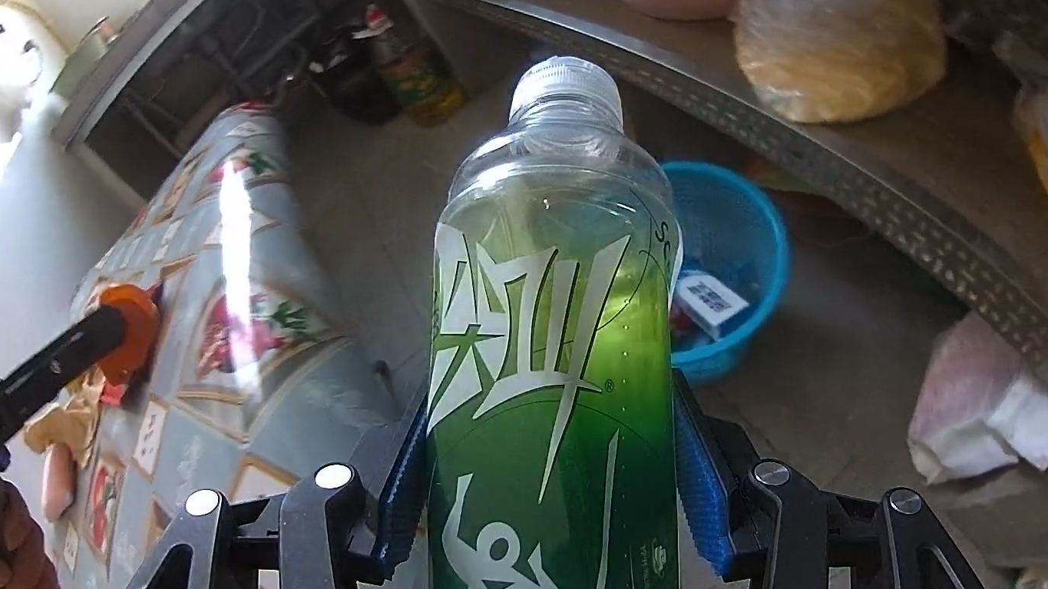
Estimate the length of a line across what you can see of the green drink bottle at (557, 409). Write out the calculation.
Actual size ≈ 5.1 cm
Endpoints: (428, 409), (671, 409)
Apparent size = 671 - 428 = 243 px
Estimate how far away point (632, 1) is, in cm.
45.3
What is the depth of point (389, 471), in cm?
7.8
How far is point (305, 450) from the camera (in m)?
0.200
